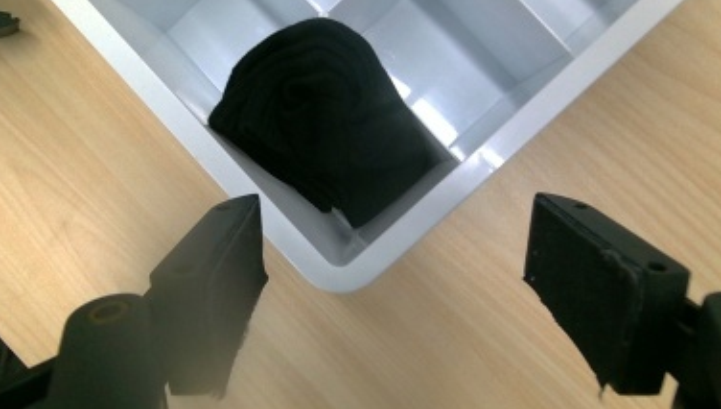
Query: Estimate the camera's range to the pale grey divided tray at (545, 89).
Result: 5 in from the camera.
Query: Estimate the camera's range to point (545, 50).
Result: 7 in from the camera.
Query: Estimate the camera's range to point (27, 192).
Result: 9 in from the camera.
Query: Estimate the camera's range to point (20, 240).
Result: 9 in from the camera.
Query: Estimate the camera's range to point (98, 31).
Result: 5 in from the camera.
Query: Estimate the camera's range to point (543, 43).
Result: 6 in from the camera.
